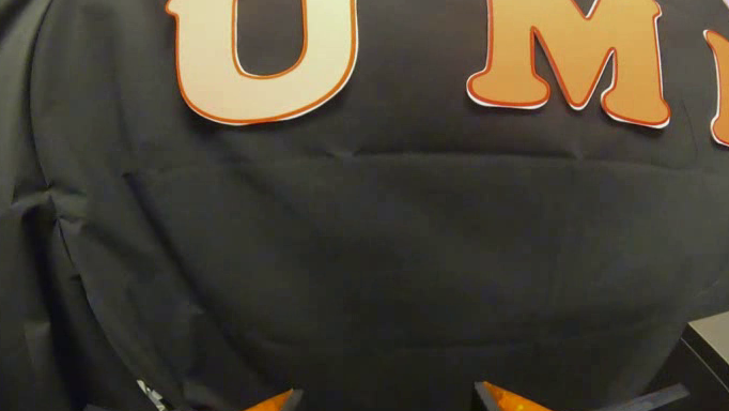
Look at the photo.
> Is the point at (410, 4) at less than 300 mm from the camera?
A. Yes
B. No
B.
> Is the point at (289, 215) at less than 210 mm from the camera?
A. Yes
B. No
B.
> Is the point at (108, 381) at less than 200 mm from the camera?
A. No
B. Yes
A.
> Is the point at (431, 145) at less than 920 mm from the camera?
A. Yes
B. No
A.
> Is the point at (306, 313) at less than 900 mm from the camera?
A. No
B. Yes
B.
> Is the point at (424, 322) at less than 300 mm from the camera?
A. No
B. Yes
A.
